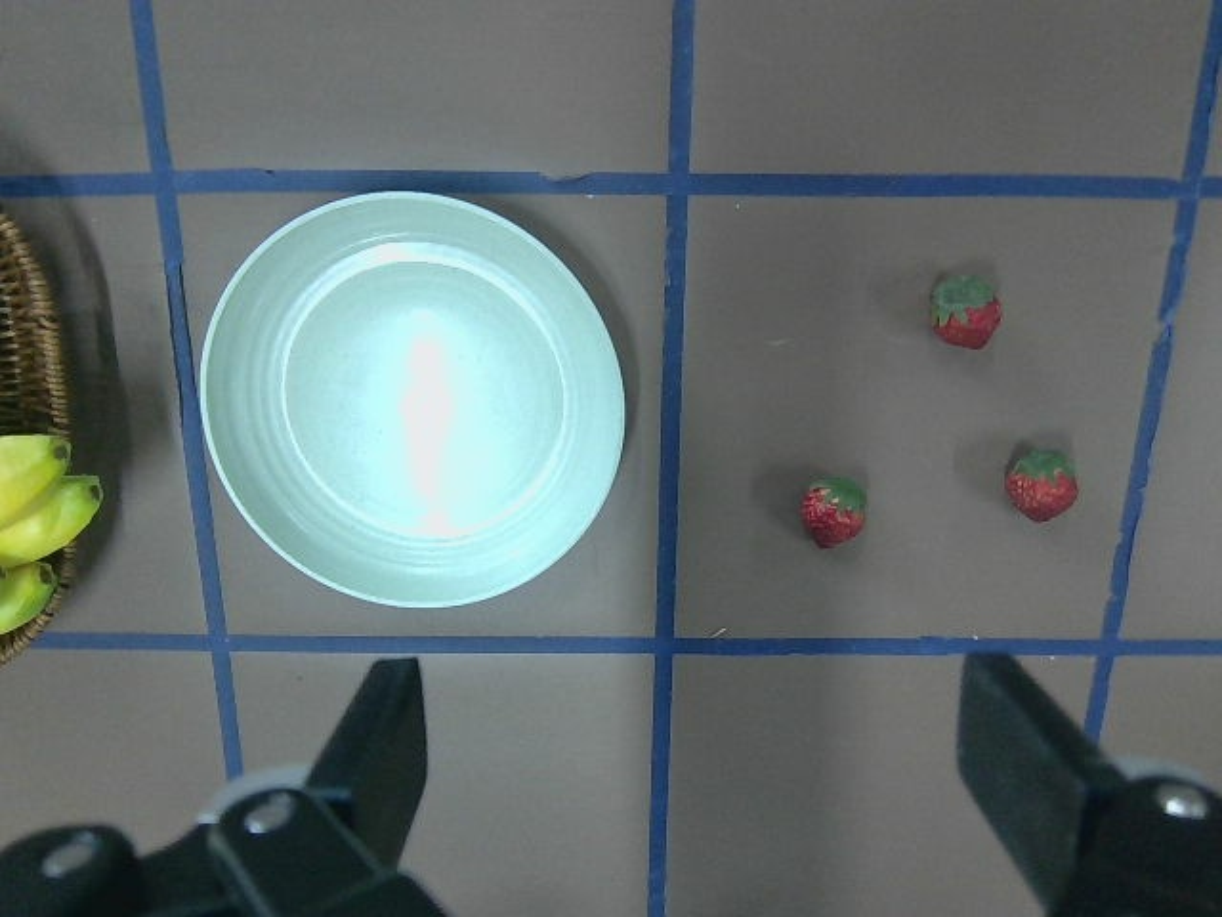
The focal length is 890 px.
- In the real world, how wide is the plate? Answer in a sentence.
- Width-wise, the plate comes in at 19.6 cm.
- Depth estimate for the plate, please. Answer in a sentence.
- The plate appears at a camera distance of 43.4 cm.
